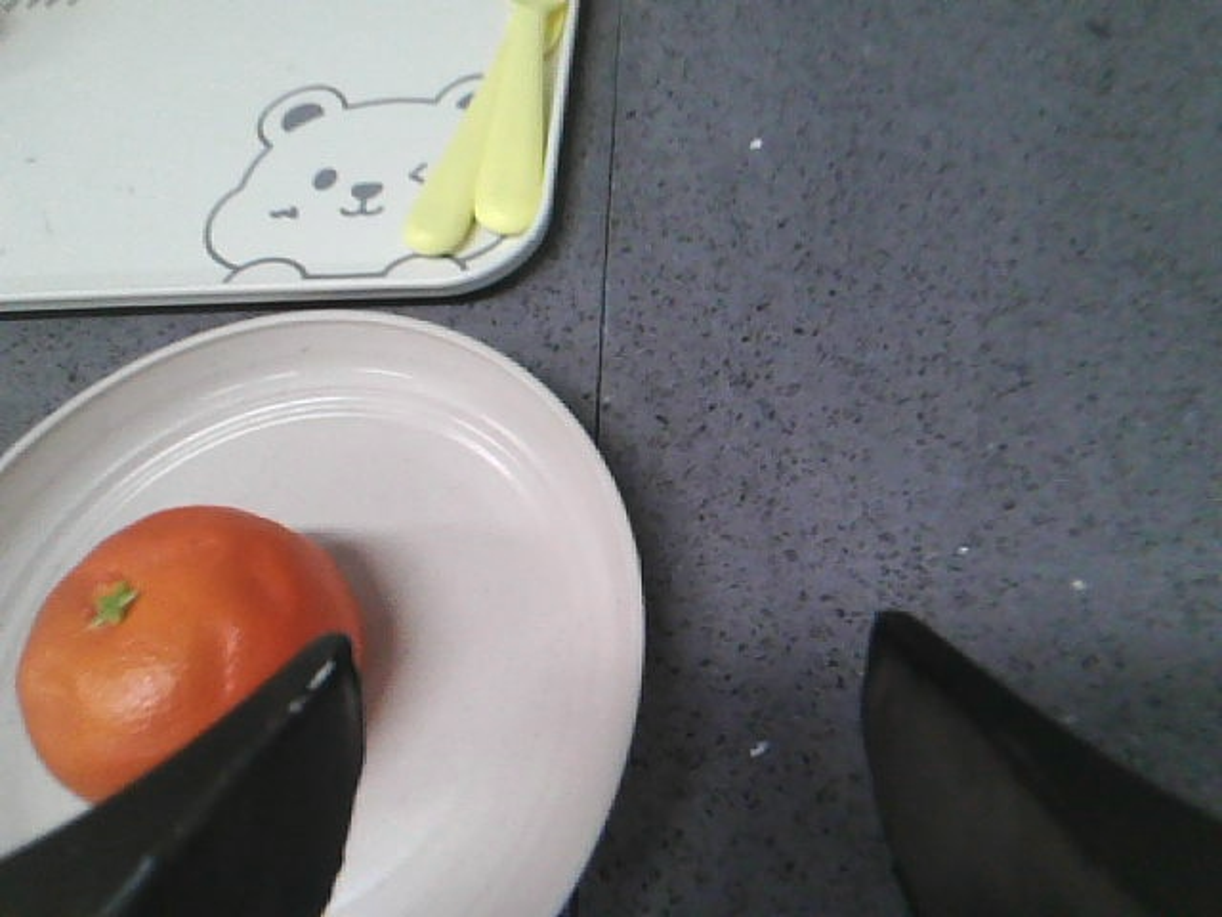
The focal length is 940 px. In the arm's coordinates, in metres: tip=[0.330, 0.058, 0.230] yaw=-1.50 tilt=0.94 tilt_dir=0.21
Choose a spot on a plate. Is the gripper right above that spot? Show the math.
Plate: at (384, 434)
Where the gripper would land: (727, 846)
Error right in the image ~ -0.088 m
Error up in the image ~ 0.112 m
Image right, in the arm's axes = (cos(yaw), sin(yaw)) = (cos(-1.50), sin(-1.50)) = (0.071, -0.997)
Image up, in the arm's axes = (-sin(yaw), cos(yaw)) = (0.997, 0.071)
Move = error right * image right + error up * image up = -0.088 * (0.071, -0.997) + 0.112 * (0.997, 0.071) = (0.105, 0.096) m
Target = tip + move = (0.330, 0.058) + (0.105, 0.096) = (0.435, 0.154) m
Length of the move = sqrt(0.105**2 + 0.096**2) = 0.142 m
Lined up (within 0.02 m)? 0.142 >= 0.02, so no
